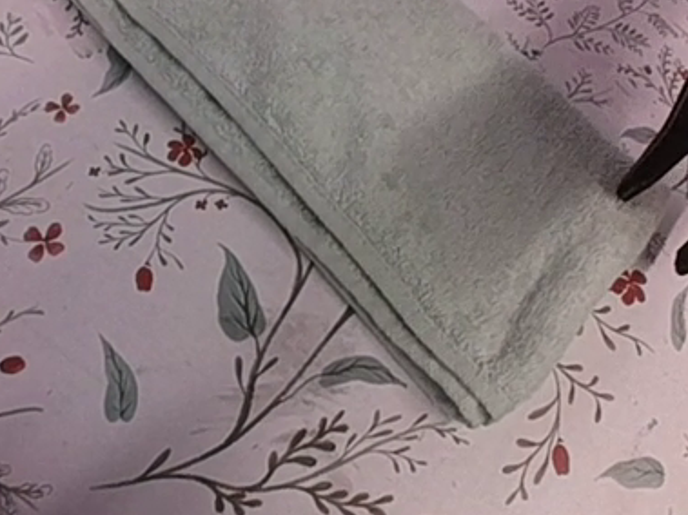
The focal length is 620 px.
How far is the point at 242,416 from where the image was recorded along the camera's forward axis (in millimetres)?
175

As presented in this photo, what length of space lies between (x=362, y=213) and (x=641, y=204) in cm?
11.8

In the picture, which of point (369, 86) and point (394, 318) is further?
point (369, 86)

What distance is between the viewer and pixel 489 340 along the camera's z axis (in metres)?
0.19

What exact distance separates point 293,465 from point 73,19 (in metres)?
0.19

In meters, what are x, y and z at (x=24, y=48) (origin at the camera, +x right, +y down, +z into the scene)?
(-0.125, -0.083, 0.211)

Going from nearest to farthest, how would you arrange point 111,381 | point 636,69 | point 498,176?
1. point 111,381
2. point 498,176
3. point 636,69

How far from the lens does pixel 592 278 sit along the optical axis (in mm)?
205

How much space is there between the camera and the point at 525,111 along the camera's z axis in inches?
9.27

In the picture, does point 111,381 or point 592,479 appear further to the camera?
point 592,479

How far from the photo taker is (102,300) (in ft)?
0.59

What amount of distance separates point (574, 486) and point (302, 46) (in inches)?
7.20

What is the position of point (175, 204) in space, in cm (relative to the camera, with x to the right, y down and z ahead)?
(-5.6, -1.8, 19.9)

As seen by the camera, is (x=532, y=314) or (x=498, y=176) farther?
(x=498, y=176)

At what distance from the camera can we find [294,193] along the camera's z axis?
0.20m

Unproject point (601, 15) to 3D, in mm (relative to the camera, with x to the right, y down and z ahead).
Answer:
(144, -130, 302)

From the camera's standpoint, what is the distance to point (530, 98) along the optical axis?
0.24m

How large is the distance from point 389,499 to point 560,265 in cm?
9.6

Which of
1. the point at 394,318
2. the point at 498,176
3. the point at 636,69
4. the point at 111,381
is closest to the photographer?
the point at 111,381

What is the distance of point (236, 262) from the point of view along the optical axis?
7.68 inches

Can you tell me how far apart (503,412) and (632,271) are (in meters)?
0.09

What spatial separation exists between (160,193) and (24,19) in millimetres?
105

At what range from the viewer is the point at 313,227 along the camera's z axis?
19.5 centimetres
